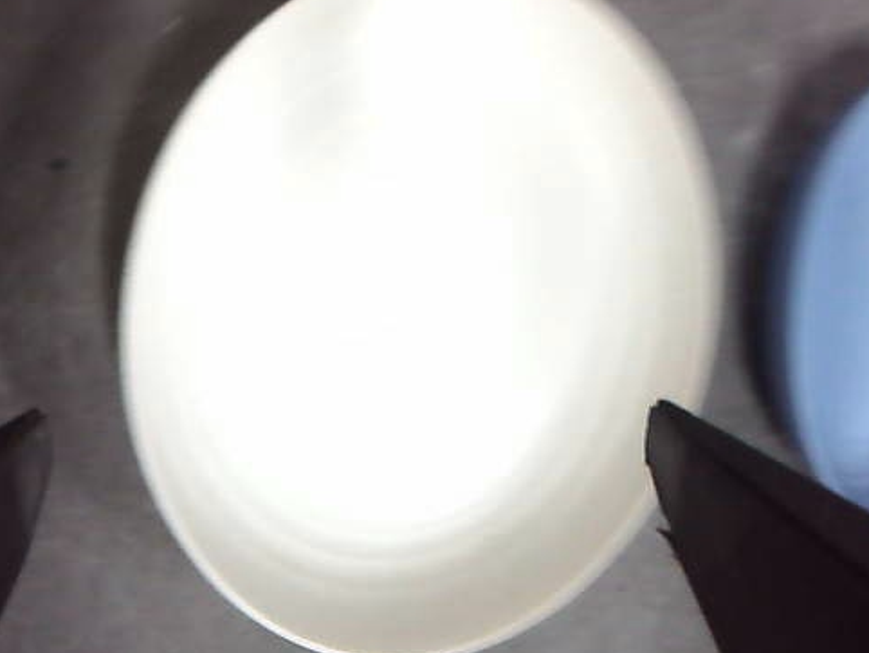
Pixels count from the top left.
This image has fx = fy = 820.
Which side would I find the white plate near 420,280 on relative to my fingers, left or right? right
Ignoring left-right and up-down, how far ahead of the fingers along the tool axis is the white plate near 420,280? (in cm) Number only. 12.9
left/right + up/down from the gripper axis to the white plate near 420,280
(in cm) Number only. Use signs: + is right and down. [2.0, 3.3]
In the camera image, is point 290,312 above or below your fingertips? above
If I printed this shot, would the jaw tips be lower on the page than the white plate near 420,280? yes
